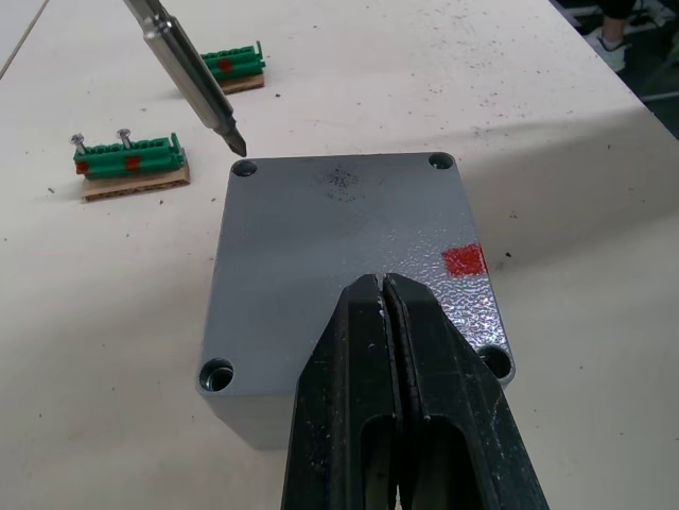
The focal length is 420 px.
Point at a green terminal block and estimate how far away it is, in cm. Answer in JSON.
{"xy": [239, 63], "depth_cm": 24.5}
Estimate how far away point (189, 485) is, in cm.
13.1
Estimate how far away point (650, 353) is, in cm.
15.4
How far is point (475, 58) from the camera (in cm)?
27.1
